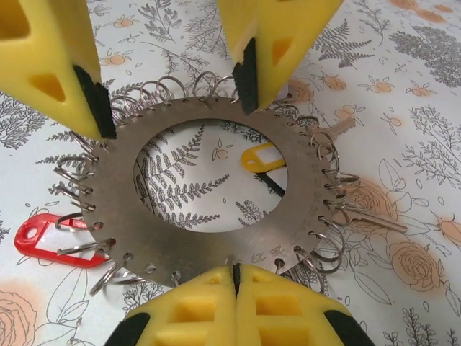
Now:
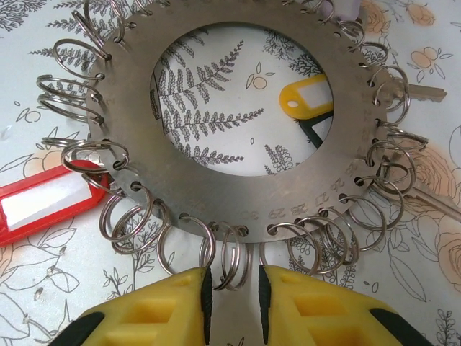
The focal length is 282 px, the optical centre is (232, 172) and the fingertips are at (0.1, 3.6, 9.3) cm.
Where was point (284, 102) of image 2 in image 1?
[245, 162]
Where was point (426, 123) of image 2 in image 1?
[357, 162]
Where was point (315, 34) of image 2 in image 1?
[260, 117]
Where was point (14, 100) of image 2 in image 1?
[25, 202]
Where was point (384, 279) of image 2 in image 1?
[353, 292]
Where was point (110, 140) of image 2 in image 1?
[102, 222]
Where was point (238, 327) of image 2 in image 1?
out of view
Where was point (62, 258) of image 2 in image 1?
[79, 329]
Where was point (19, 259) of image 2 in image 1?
[41, 338]
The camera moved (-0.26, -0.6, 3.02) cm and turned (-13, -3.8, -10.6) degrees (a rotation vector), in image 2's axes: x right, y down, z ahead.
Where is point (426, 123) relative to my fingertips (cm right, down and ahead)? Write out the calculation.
In image 1: (357, 162)
Lens distortion: small
Without the rotation = (357, 162) rotated by (13, 3.8, 10.6) degrees = (389, 122)
Disparity in x = 389 - 426 = -37 px
Pixels from centre = 389 - 232 = 157 px
Depth = (focal length × move right - pixels from centre × move ahead) / disparity = (282 × (-0.26) - 157 × 3.02) / (-37) = (-73.32 - 474.14) / (-37) = -547.46 / (-37) = 14.8 cm
Right of the camera = (x - centre x) × depth / focal length = (426 - 232) × 14.8 / 282 = 10.2 cm
Down from the camera = (y - centre y) × depth / focal length = (123 - 172) × 14.8 / 282 = -2.6 cm
Offset = (right, down, depth) - fingertips = (10.2, -2.6, 14.8) - (0.1, 3.6, 9.3) = (10.1, -6.2, 5.5) cm
If I closed now, would that point be between the fingertips? no
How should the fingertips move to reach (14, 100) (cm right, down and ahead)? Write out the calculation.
In image 1: (25, 202)
Lens distortion: small
Without the rotation = (25, 202) rotated by (13, 3.8, 10.6) degrees = (53, 102)
Disparity in x = 53 - 14 = 39 px
Pixels from centre = 53 - 232 = -179 px
Depth = (focal length × move right - pixels from centre × move ahead) / disparity = (282 × (-0.26) - (-179) × 3.02) / 39 = (-73.32 - (-540.58)) / 39 = 467.26 / 39 = 12.0 cm
Right of the camera = (x - centre x) × depth / focal length = (14 - 232) × 12.0 / 282 = -9.3 cm
Down from the camera = (y - centre y) × depth / focal length = (100 - 172) × 12.0 / 282 = -3.1 cm
Offset = (right, down, depth) - fingertips = (-9.3, -3.1, 12.0) - (0.1, 3.6, 9.3) = (-9.4, -6.7, 2.7) cm
If I closed now, would that point be between the fingertips? no
